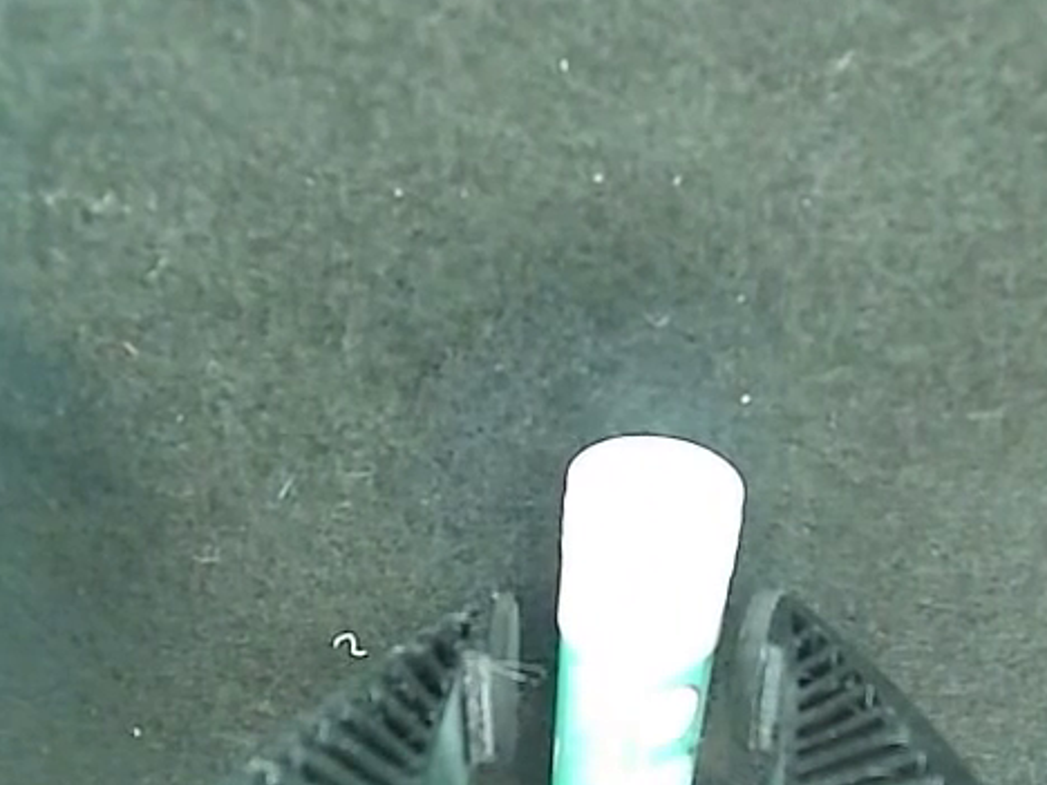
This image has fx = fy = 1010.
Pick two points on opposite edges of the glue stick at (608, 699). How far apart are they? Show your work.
True size ≈ 1.9 cm
Opposite edges: (557, 693), (701, 710)
Apparent size = √((701 - 557)² + (710 - 693)²) = 145 px
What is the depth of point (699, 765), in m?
0.17
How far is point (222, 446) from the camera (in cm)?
14.0
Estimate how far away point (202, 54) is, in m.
0.12
